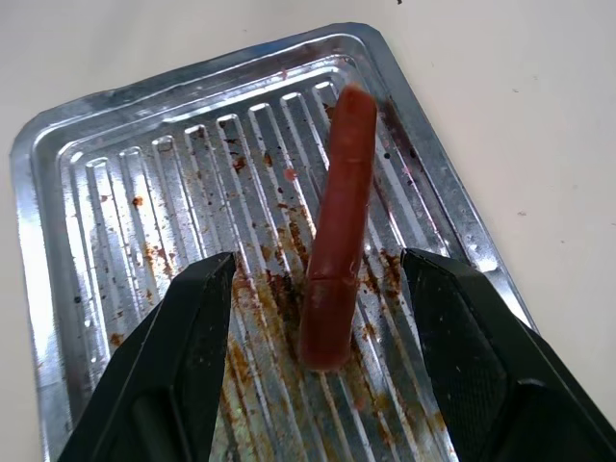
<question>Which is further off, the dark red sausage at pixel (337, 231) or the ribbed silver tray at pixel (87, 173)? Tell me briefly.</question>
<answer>The ribbed silver tray is the more distant one.</answer>
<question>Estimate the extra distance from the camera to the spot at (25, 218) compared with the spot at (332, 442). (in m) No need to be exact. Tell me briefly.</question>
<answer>That's about 0.02 m.</answer>
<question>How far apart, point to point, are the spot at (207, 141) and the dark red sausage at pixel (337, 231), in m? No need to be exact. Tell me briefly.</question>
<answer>~0.07 m</answer>
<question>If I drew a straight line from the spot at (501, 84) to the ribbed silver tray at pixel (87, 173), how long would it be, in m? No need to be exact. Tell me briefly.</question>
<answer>It's about 0.16 m.</answer>
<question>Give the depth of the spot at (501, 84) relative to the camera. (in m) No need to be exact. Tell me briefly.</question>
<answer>It's roughly 0.14 m from the lens.</answer>
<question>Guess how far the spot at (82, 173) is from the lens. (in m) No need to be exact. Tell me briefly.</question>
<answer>Roughly 0.14 m.</answer>
